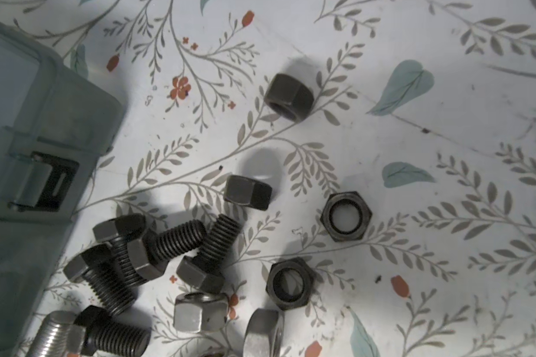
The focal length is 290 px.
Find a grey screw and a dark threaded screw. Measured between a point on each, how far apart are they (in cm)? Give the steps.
Grey screw: pixel (89, 266), depth ≈ 14.4 cm
Dark threaded screw: pixel (181, 237), depth ≈ 14.3 cm
Difference in the image plane ≈ 4.8 cm
Depth difference = 14.4 - 14.3 = 0.1 cm
Distance = √(difference in the image plane² + depth difference²) = √(4.8² + 0.1²) = 4.8 cm
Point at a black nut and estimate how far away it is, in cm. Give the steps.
Pixel: (289, 96)
Edge pixels: (269, 85), (310, 111)
Size in pixels = √((310 - 269)² + (111 - 85)²) = 49 px
True size ≈ 2.1 cm
Distance = focal length · true size / size in pixels = 290 · 2.1 / 49 = 12.4 cm
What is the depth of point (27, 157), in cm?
12.9
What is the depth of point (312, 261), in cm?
14.2
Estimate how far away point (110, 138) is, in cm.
16.4
